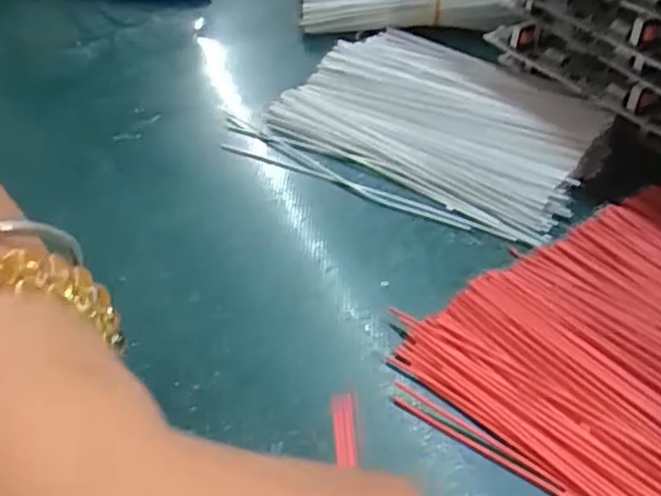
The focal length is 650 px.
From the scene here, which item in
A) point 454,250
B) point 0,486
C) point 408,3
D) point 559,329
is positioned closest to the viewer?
point 0,486

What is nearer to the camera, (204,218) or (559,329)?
(559,329)

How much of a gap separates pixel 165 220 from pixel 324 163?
0.074 metres

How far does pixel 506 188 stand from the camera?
26.2 centimetres

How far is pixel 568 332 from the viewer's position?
20.2cm

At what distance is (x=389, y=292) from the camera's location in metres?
0.234

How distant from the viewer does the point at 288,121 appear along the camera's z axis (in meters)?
0.308

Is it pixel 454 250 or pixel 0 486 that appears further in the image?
pixel 454 250

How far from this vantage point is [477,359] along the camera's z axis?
0.204 meters

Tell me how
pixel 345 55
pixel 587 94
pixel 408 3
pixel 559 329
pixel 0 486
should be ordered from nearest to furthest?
1. pixel 0 486
2. pixel 559 329
3. pixel 587 94
4. pixel 345 55
5. pixel 408 3

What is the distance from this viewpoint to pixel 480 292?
21.9 centimetres

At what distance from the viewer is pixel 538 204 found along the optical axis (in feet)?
0.838

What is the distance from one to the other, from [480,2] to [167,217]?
204 mm

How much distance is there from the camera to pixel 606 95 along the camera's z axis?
28.7 centimetres

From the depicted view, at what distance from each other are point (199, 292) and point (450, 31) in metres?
0.211

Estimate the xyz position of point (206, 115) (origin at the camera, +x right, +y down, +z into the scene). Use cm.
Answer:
(-6.1, -6.5, 32.0)

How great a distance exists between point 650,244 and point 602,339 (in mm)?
49

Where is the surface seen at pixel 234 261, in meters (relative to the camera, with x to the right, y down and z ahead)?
(-0.036, 0.005, 0.245)

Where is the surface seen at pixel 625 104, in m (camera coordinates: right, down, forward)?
(0.126, -0.061, 0.280)

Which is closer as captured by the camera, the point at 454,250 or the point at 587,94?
the point at 454,250

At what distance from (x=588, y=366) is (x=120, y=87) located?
0.268 meters

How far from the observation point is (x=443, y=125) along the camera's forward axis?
289 millimetres

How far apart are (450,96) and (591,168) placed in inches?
2.77
